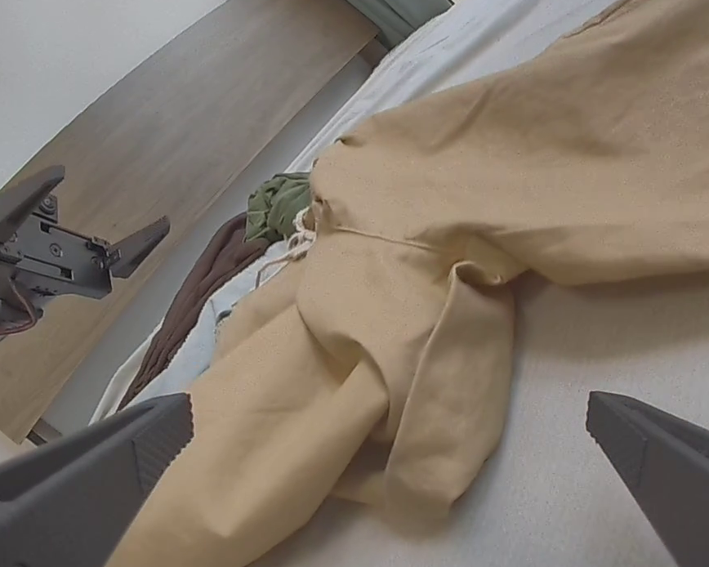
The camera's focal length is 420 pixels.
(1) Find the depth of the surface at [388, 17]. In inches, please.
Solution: It's about 45.5 inches away.
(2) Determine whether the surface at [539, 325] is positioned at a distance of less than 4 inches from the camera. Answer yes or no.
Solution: no
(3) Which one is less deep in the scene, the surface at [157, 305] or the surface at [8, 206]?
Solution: The surface at [8, 206] is closest.
